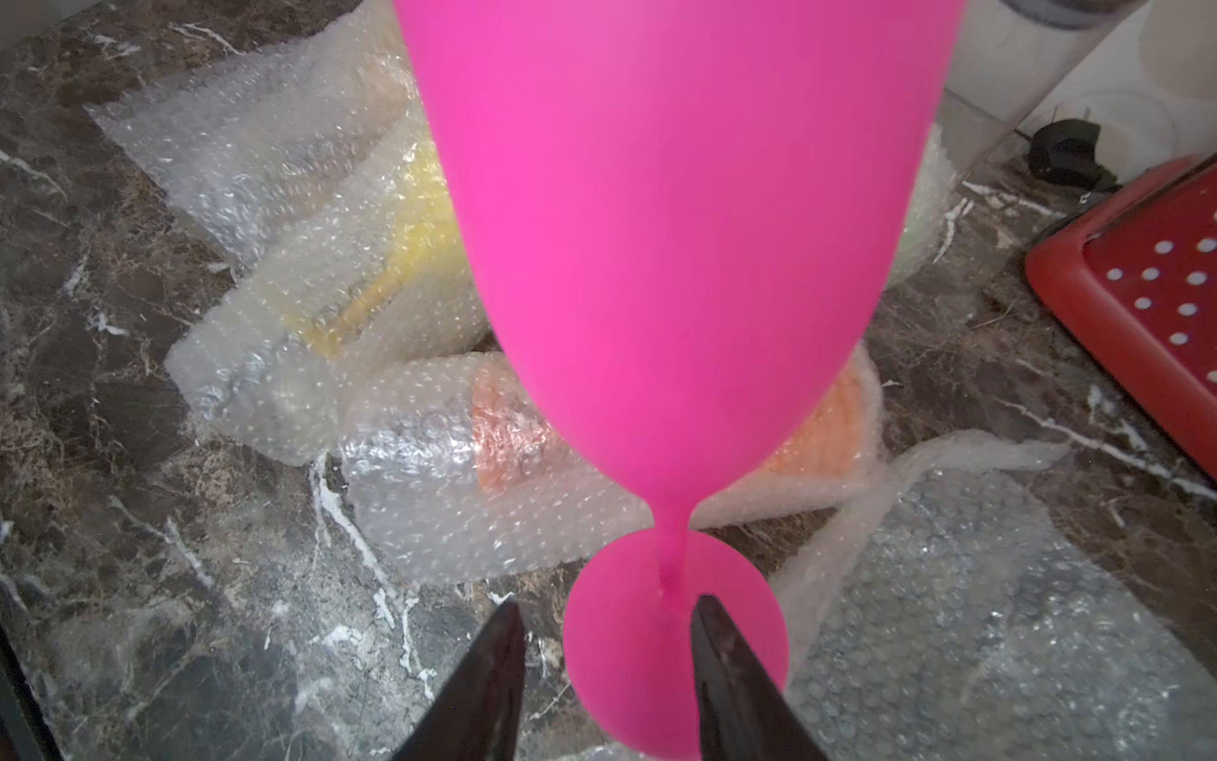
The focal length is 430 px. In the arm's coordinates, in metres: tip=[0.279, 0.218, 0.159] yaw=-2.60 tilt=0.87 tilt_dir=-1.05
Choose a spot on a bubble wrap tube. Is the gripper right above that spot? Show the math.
Bubble wrap tube: at (251, 133)
Where the gripper would land: (601, 593)
Offset right in the image ≈ -0.196 m
Offset up in the image ≈ 0.215 m
Image right, in the arm's axes = (cos(yaw), sin(yaw)) = (cos(-2.60), sin(-2.60)) = (-0.857, -0.516)
Image up, in the arm's axes = (-sin(yaw), cos(yaw)) = (0.516, -0.857)
Move = offset right × image right + offset up × image up = -0.196 × (-0.857, -0.516) + 0.215 × (0.516, -0.857) = (0.279, -0.083) m
Goal = tip + move = (0.279, 0.218) + (0.279, -0.083) = (0.558, 0.135) m
Length of the move = √(0.279² + (-0.083)²) = 0.291 m
Lined up (within 0.02 m)? 0.291 ≥ 0.02, so no
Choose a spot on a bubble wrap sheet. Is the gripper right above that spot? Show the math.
Bubble wrap sheet: at (475, 495)
Where the gripper would land: (601, 593)
Offset right in the image ≈ -0.052 m
Offset up in the image ≈ 0.036 m
Image right, in the arm's axes = (cos(yaw), sin(yaw)) = (cos(-2.60), sin(-2.60)) = (-0.857, -0.516)
Image up, in the arm's axes = (-sin(yaw), cos(yaw)) = (0.516, -0.857)
Move = offset right × image right + offset up × image up = -0.052 × (-0.857, -0.516) + 0.036 × (0.516, -0.857) = (0.063, -0.004) m
Goal = tip + move = (0.279, 0.218) + (0.063, -0.004) = (0.342, 0.214) m
Length of the move = √(0.063² + (-0.004)²) = 0.063 m
Lined up (within 0.02 m)? 0.063 ≥ 0.02, so no
